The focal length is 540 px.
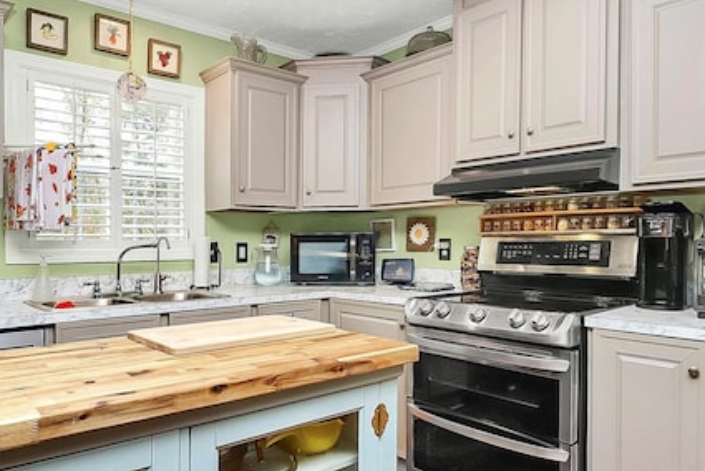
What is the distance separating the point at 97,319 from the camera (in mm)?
2275

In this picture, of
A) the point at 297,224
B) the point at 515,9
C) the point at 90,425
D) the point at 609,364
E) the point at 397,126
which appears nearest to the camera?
the point at 90,425

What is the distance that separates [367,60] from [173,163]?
140cm

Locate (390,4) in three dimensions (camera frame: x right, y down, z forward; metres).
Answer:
(0.22, -1.35, 3.26)

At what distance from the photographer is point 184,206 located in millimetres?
3402

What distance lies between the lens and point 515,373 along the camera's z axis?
2235mm

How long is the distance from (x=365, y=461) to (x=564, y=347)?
111 cm

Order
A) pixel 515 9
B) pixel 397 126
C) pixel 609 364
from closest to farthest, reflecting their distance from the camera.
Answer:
1. pixel 609 364
2. pixel 515 9
3. pixel 397 126

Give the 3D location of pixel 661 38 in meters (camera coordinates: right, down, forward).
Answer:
(1.20, -0.77, 2.24)

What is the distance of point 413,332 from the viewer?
264cm

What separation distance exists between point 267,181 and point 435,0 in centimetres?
145

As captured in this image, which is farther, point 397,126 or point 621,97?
point 397,126

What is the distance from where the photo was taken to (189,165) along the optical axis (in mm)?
3428

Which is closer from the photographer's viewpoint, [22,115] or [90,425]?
[90,425]

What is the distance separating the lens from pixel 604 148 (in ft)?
7.72

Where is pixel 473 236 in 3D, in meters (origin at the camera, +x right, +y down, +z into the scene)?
(0.71, 0.01, 3.27)

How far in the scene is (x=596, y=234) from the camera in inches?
99.9

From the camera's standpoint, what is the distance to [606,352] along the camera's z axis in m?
2.06

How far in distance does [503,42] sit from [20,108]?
8.08 ft

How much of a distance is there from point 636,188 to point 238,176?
211 centimetres

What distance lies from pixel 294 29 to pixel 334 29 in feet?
0.86

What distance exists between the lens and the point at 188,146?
3.43 m

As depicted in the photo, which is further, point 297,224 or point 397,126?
point 297,224
